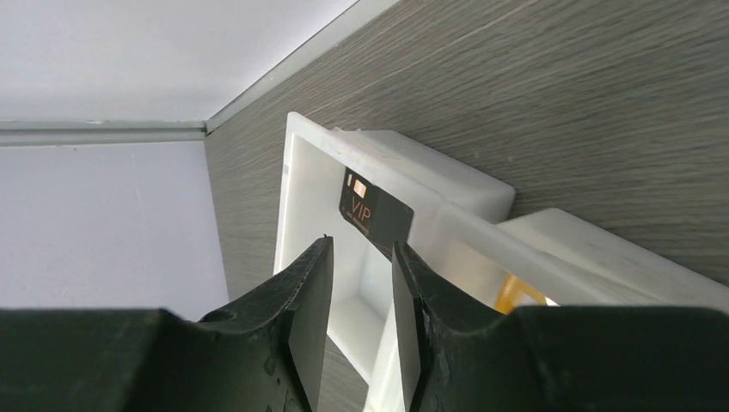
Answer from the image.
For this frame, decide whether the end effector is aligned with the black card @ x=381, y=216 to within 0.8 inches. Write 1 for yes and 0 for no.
0

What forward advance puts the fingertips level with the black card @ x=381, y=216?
2.0 inches

